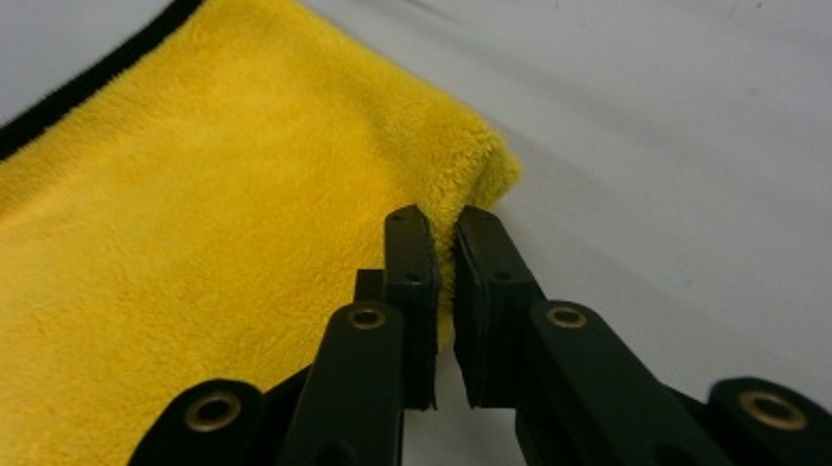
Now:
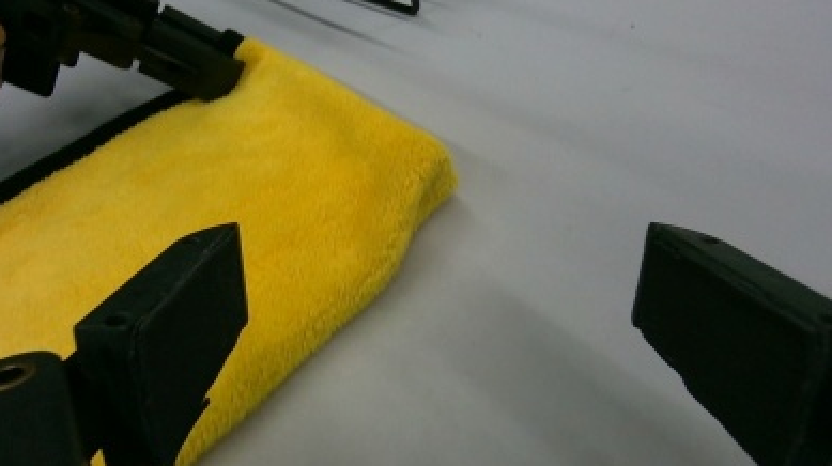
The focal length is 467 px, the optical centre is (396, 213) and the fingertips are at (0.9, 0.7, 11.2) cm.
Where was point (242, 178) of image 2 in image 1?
[256, 184]
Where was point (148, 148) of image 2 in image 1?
[129, 135]
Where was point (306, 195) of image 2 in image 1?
[343, 214]
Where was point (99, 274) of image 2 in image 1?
[68, 302]
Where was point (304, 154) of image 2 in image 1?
[336, 153]
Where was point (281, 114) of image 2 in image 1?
[305, 99]
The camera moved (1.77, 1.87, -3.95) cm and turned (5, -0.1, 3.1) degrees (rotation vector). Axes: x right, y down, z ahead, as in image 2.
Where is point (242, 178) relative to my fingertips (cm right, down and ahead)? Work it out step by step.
Match in image 1: (256, 184)
Lens distortion: small
With the camera's turn undone = (256, 184) rotated by (-5, 0.1, -3.1) degrees = (257, 232)
Parallax in y = 232 - 178 = 54 px
Pixels from centre = 232 - 213 = 19 px
Depth = (focal length · move down - pixels from centre · move ahead) / parallax = (467 · 1.87 - 19 · (-3.95)) / 54 = (873.29 - (-75.05)) / 54 = 948.34 / 54 = 17.6 cm
Right of the camera = (x - centre x) · depth / focal length = (242 - 396) · 17.6 / 467 = -5.8 cm
Down from the camera = (y - centre y) · depth / focal length = (178 - 213) · 17.6 / 467 = -1.3 cm
Offset = (right, down, depth) - fingertips = (-5.8, -1.3, 17.6) - (0.9, 0.7, 11.2) = (-6.7, -2.0, 6.4) cm
Between the fingers? no
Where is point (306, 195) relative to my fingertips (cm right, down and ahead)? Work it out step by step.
Match in image 1: (343, 214)
Lens distortion: small
With the camera's turn undone = (343, 214) rotated by (-5, 0.1, -3.1) degrees = (345, 258)
Parallax in y = 258 - 195 = 63 px
Pixels from centre = 258 - 213 = 45 px
Depth = (focal length · move down - pixels from centre · move ahead) / parallax = (467 · 1.87 - 45 · (-3.95)) / 63 = (873.29 - (-177.75)) / 63 = 1051.04 / 63 = 16.7 cm
Right of the camera = (x - centre x) · depth / focal length = (306 - 396) · 16.7 / 467 = -3.2 cm
Down from the camera = (y - centre y) · depth / focal length = (195 - 213) · 16.7 / 467 = -0.6 cm
Offset = (right, down, depth) - fingertips = (-3.2, -0.6, 16.7) - (0.9, 0.7, 11.2) = (-4.1, -1.3, 5.5) cm
Between the fingers? no
